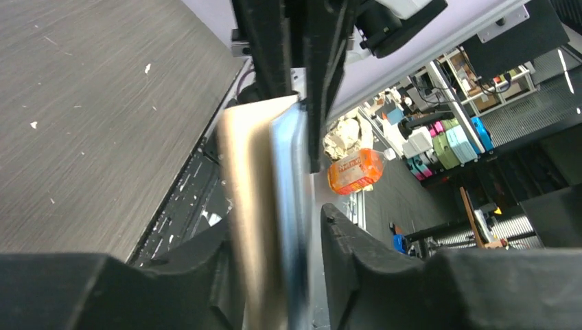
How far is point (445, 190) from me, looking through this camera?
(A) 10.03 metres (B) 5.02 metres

(B)

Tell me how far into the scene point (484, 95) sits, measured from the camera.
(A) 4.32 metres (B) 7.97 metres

(A)

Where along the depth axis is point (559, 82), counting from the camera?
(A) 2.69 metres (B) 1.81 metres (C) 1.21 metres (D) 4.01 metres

(D)

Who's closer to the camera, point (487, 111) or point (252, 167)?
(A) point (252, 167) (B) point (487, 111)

(A)

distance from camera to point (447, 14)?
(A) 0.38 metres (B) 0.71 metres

(B)

